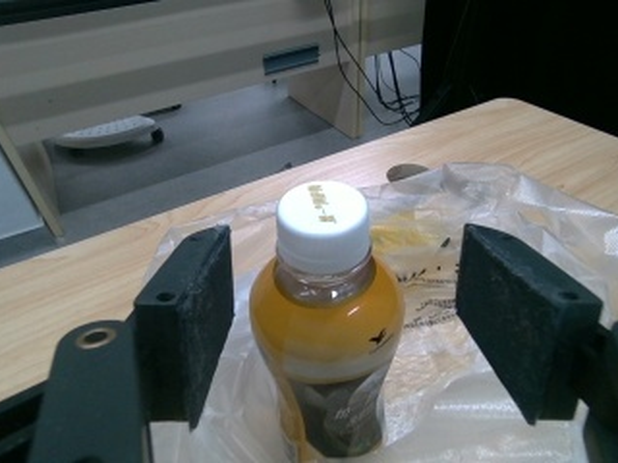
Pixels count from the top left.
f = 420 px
What's the range from the camera to the point at <456, 56>? (Unit: cm) Just the number.
135.5

Which one's further back, the point at <564, 174> or the white screw cap?
point at <564, 174>

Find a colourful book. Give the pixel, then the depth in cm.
No colourful book visible.

